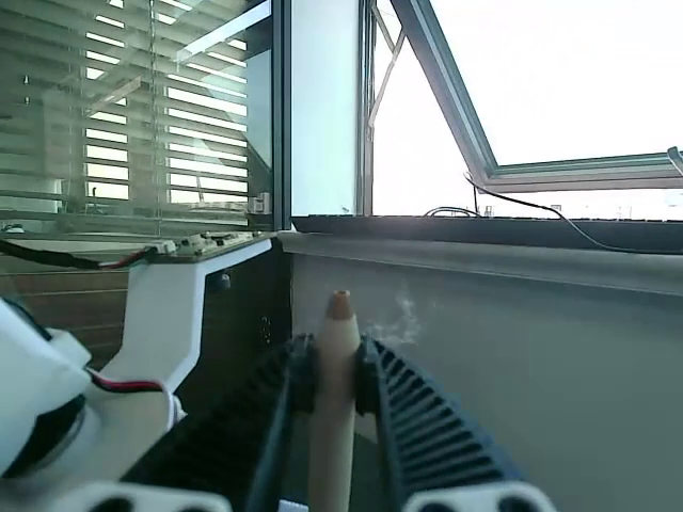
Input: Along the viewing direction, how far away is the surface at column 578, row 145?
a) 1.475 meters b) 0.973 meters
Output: b
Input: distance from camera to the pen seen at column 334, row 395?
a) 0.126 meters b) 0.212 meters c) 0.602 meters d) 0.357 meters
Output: a
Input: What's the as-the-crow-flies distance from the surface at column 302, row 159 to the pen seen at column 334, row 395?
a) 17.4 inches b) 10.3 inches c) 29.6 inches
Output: c
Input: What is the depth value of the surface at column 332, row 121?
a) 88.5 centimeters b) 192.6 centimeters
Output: a
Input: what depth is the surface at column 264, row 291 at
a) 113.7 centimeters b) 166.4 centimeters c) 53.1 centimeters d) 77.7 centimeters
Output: d
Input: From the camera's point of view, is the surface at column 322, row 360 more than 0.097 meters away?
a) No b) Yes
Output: b
